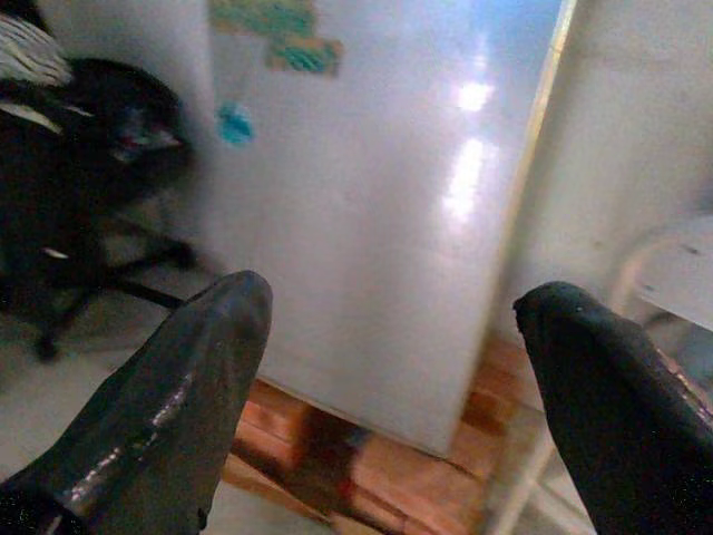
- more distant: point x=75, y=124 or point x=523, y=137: point x=75, y=124
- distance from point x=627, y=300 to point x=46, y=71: 44.6 in
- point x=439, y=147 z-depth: 20.9 in
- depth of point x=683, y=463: 2.3 in
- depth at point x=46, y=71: 36.5 in
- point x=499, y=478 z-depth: 32.2 in
